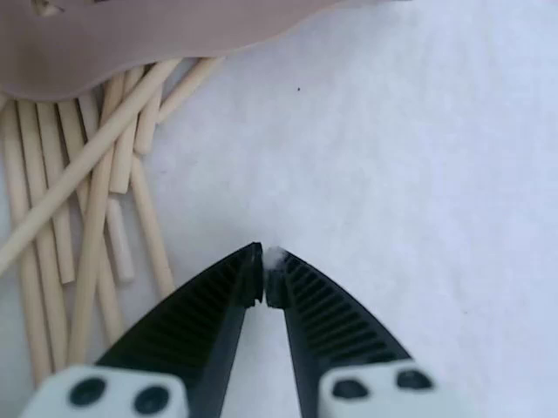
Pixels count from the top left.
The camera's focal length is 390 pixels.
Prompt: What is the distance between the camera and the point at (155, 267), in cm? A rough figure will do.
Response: 14 centimeters

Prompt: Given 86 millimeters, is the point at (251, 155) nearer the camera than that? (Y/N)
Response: N

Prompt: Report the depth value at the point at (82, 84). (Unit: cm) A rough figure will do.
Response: 14 centimeters

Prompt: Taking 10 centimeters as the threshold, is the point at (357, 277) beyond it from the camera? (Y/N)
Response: Y

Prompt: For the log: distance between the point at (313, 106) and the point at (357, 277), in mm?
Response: 66 millimeters

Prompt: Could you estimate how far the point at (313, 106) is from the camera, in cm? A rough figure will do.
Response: 15 centimeters

